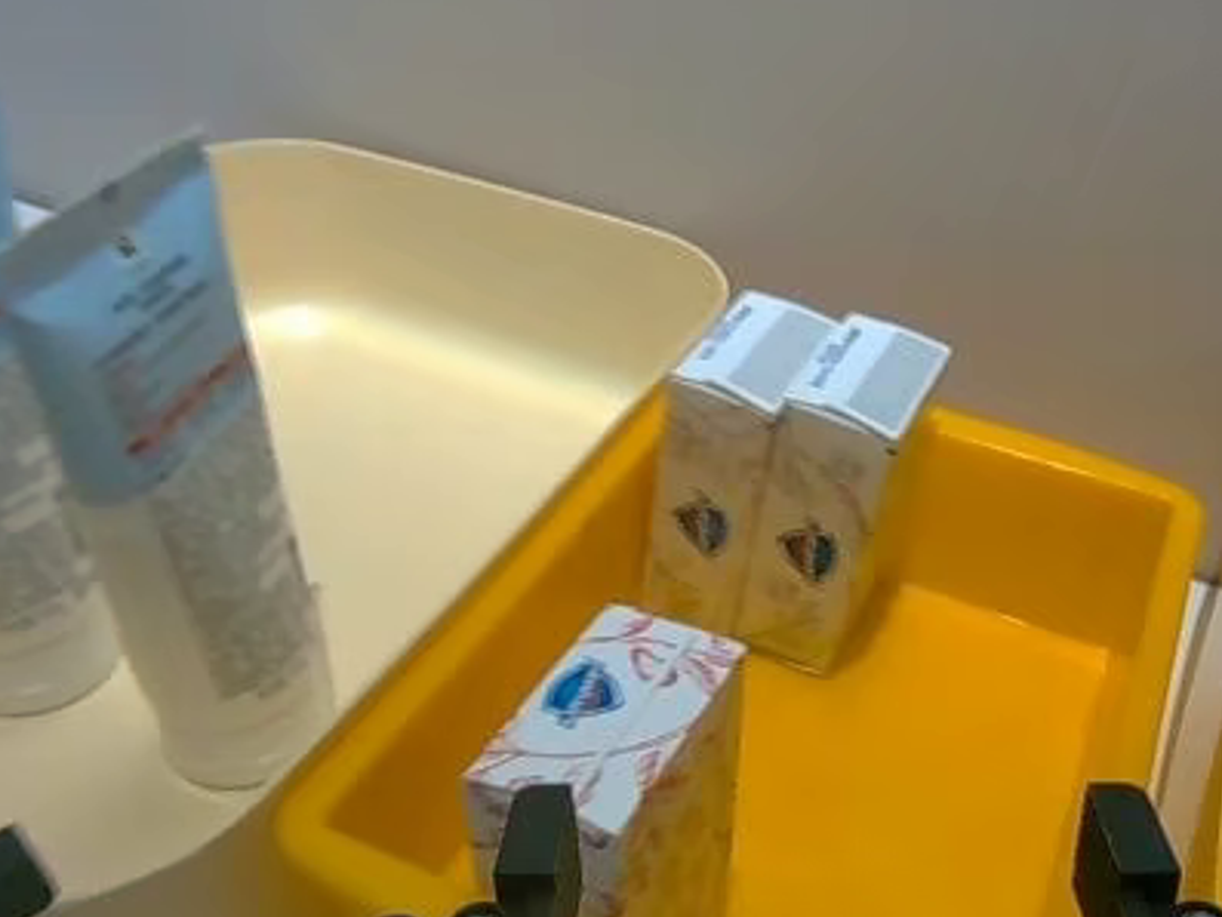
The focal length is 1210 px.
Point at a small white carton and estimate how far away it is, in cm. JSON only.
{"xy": [835, 481], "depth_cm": 35.6}
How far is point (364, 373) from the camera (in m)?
0.525
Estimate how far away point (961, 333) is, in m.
0.459
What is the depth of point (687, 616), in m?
0.412
